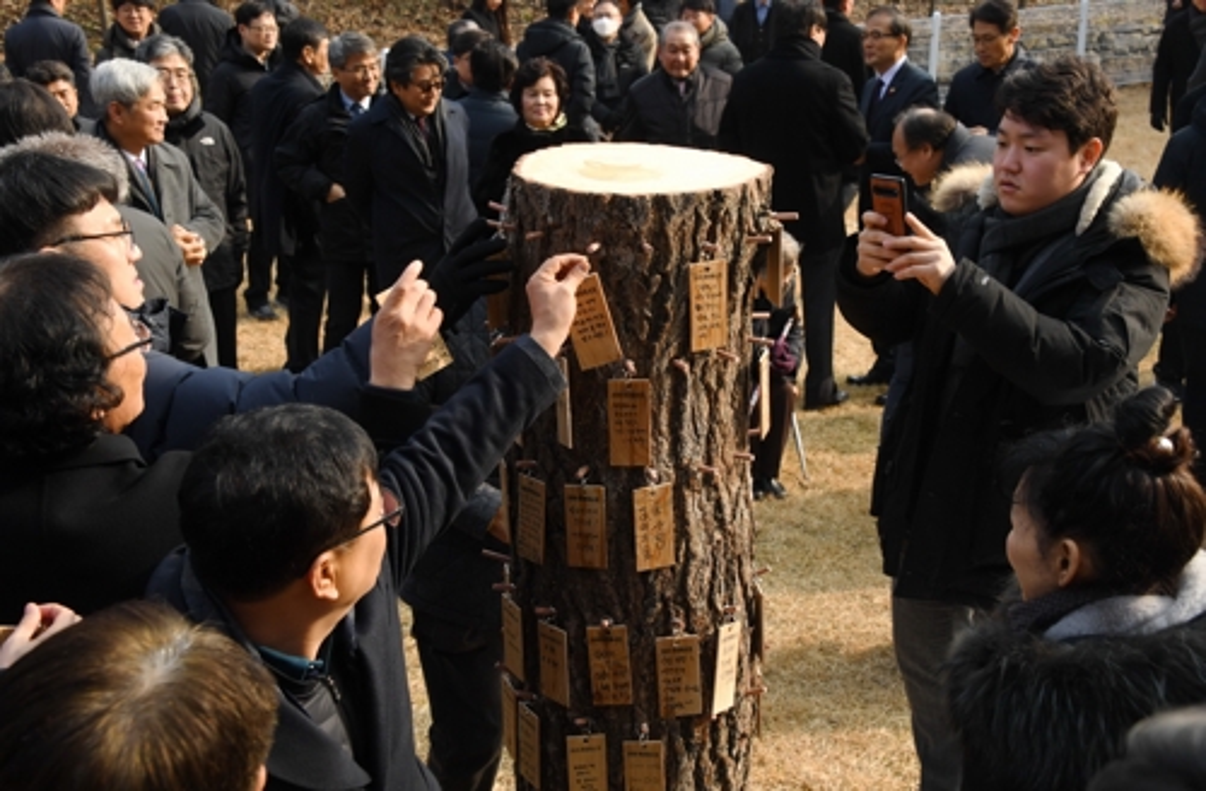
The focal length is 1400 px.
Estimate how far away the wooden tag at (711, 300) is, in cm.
281.1
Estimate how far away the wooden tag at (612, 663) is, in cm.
302.6
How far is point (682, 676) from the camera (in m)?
3.047
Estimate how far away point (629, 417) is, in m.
2.855
